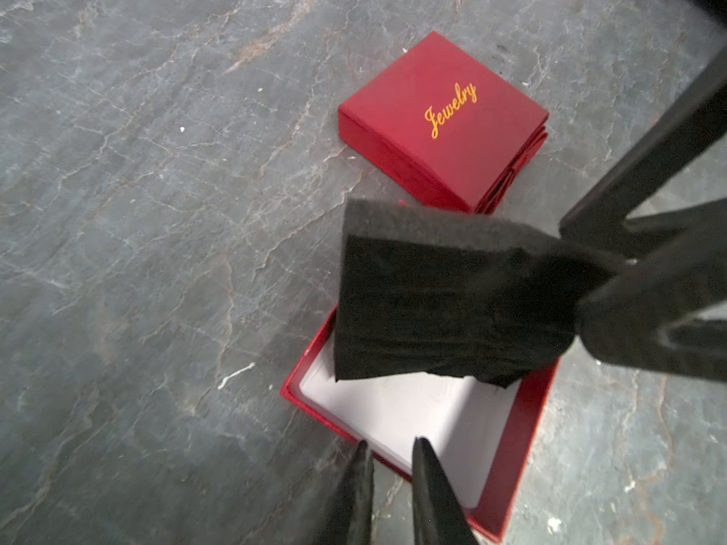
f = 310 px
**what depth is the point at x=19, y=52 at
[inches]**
Its depth is about 7.2 inches.

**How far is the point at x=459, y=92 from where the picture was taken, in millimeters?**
It's about 166 millimeters away.

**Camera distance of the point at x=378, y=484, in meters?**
About 0.122 meters from the camera.

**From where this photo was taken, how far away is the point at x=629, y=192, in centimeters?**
About 8.2 centimeters from the camera.

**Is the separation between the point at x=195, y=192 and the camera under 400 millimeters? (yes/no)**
yes

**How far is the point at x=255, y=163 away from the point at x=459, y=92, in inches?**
About 4.5 inches apart.

